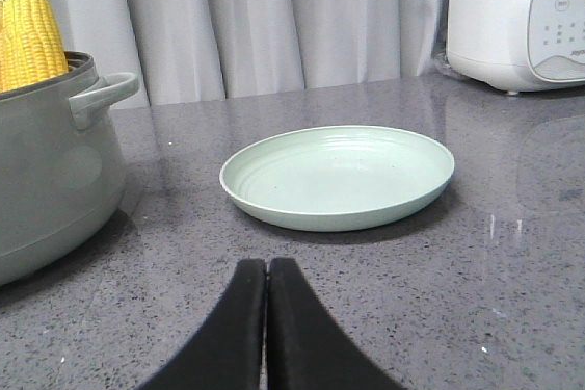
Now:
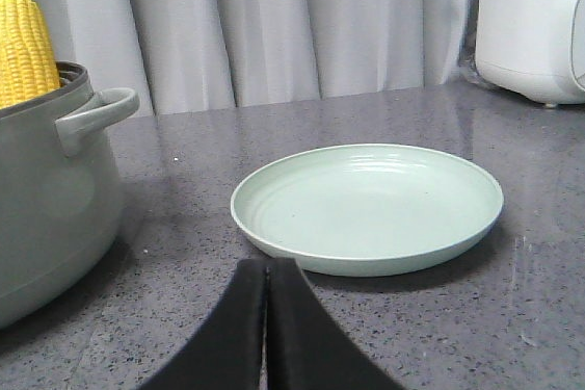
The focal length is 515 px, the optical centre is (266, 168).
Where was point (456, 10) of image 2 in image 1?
[429, 7]
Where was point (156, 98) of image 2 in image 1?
[151, 90]
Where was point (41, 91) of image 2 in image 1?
[52, 75]
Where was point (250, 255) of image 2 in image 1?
[238, 219]
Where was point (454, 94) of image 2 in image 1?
[428, 84]
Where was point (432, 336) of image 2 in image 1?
[387, 274]
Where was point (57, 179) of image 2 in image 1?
[70, 148]
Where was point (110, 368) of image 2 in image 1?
[118, 305]
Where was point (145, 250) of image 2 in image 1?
[145, 217]
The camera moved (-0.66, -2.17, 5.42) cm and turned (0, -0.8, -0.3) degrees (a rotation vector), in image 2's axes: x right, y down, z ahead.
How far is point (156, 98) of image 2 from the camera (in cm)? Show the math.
Same point in image 1: (151, 90)
Lens distortion: small
Corrected for the turn = (151, 90) rotated by (0, 0.8, 0.3) degrees = (159, 90)
Shift in y = 90 - 98 = -8 px, too small to triangulate
Depth by eye: about 79.1 cm
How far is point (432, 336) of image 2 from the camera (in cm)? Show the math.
Same point in image 1: (387, 274)
Lens distortion: small
Corrected for the turn = (387, 274) rotated by (0, 0.8, 0.3) degrees = (394, 275)
Shift in y = 275 - 336 = -61 px
Pixels from centre = 275 - 168 = 107 px
Depth = (focal length * move down - pixels from centre * move ahead) / shift = (515 * (-2.17) - 107 * 5.42) / (-61) = (-1117.55 - 579.94) / (-61) = -1697.49 / (-61) = 27.8 cm
